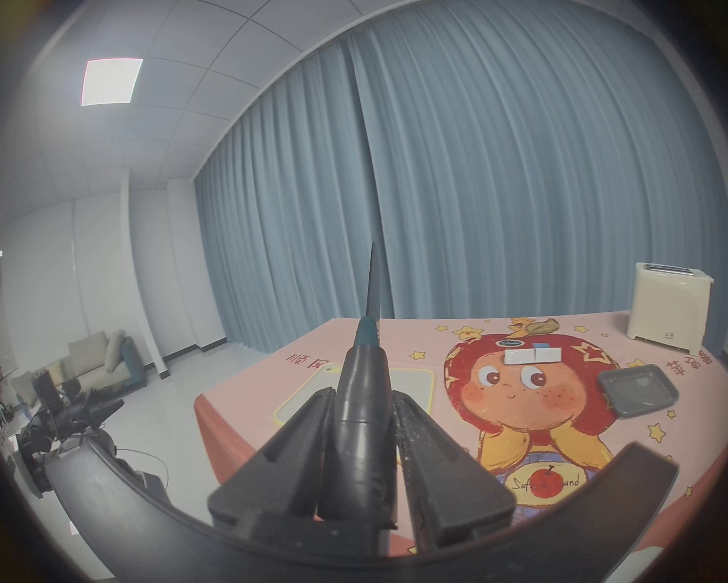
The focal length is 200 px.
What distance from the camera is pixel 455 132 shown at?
0.802 meters

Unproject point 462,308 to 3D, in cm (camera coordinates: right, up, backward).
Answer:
(54.8, -9.3, -103.6)

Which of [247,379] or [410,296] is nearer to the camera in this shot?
[247,379]

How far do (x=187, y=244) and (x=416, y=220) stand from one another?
3428 mm

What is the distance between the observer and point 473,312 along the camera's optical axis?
1.007 meters

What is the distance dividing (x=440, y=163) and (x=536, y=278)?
0.775 meters

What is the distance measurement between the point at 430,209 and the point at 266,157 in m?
1.550

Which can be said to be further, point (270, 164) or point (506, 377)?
point (270, 164)

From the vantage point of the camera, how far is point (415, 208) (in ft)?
3.298

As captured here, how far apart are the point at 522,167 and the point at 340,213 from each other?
3.489 feet

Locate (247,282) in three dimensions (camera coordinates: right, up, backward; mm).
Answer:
(-1327, 110, -2051)

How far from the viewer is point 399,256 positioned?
1117 mm

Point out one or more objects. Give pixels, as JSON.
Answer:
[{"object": "dark grey plate", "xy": [638, 390]}, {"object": "knife handle", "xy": [364, 433]}, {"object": "toaster", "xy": [669, 307]}]

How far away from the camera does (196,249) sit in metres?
2.557

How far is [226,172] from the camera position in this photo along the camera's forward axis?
1.844 metres

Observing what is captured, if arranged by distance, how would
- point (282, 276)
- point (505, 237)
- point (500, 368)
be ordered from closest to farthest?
point (500, 368) → point (505, 237) → point (282, 276)

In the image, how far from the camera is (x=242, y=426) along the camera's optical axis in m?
0.271

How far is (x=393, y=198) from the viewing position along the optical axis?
1056mm
